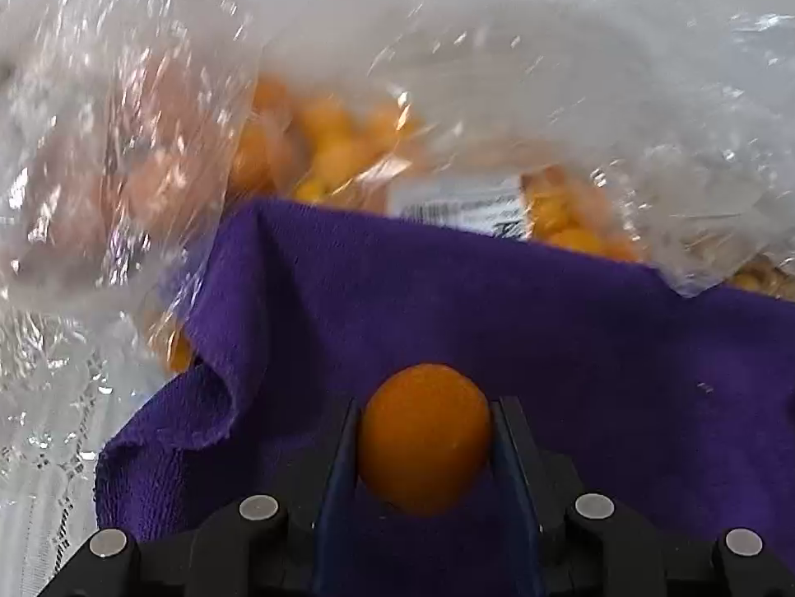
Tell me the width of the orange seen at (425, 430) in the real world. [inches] 1.1in
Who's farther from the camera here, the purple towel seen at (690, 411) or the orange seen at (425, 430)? The purple towel
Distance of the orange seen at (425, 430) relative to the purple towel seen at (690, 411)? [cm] 15.7cm
